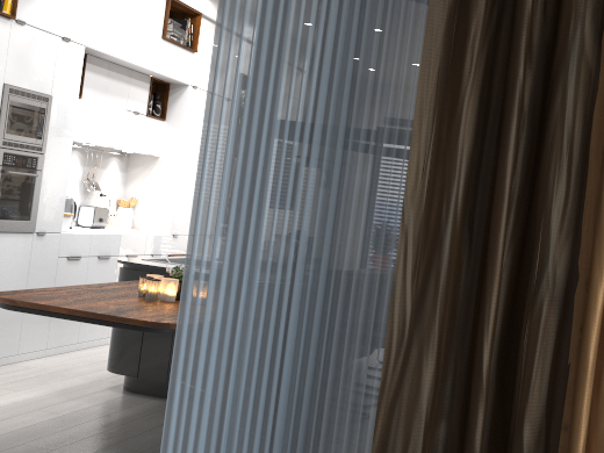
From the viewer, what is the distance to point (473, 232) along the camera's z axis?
7.17 feet

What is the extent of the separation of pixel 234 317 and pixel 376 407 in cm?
40

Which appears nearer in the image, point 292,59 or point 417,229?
point 417,229

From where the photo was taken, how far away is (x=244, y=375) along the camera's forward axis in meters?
2.40

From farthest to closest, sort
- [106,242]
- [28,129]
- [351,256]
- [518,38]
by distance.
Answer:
[106,242], [28,129], [351,256], [518,38]

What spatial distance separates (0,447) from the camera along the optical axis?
17.5 feet

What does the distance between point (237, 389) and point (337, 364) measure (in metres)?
0.25

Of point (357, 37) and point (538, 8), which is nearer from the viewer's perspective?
point (538, 8)

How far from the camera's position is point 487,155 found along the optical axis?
7.16ft

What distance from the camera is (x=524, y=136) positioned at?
7.20 ft

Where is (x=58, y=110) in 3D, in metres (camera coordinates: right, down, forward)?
(-1.79, -0.85, 7.75)

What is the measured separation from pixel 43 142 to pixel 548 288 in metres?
6.00

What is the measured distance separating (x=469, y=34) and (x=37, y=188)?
591 centimetres

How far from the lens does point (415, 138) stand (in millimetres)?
2151

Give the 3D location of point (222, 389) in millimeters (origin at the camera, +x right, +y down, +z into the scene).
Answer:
(-183, 379, 2419)

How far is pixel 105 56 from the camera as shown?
334 inches

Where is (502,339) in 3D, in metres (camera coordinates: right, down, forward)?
(0.43, 0.24, 2.20)

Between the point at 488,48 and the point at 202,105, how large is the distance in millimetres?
8225

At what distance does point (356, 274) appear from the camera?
7.62ft

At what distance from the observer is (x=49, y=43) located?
7518 millimetres

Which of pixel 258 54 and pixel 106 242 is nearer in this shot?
pixel 258 54

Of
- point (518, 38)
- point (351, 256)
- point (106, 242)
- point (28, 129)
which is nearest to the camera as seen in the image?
point (518, 38)

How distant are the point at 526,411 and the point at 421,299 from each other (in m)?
0.32
